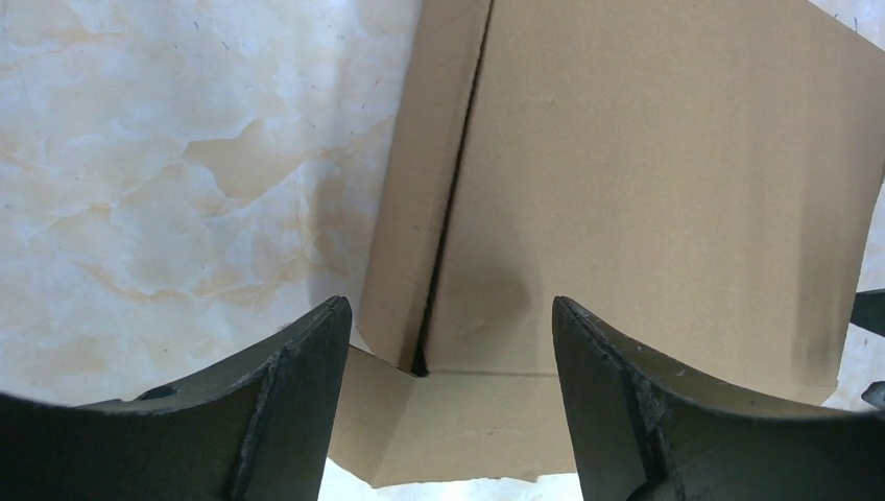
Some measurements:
How much left-right adjustment before the fingers are lined up with the box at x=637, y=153? Answer: My estimate is 2.8 in to the right.
Tell me how far into the scene the box sits, measured from the camera. Answer: 6.8 in, roughly.
